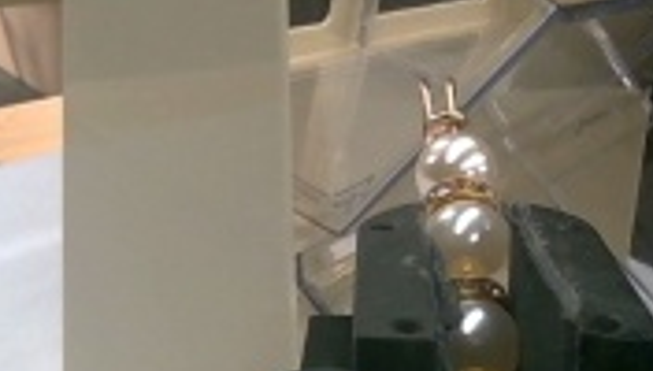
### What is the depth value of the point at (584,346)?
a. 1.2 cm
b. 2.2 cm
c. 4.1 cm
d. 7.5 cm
d. 7.5 cm

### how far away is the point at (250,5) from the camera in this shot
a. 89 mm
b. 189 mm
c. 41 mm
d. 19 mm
b. 189 mm

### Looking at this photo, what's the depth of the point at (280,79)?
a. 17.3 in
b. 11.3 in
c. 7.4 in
c. 7.4 in

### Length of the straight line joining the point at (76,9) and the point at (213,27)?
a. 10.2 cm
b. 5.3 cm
b. 5.3 cm

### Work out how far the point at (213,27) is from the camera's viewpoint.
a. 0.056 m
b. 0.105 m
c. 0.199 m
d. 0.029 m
c. 0.199 m

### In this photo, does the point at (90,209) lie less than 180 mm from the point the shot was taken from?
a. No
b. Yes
a. No

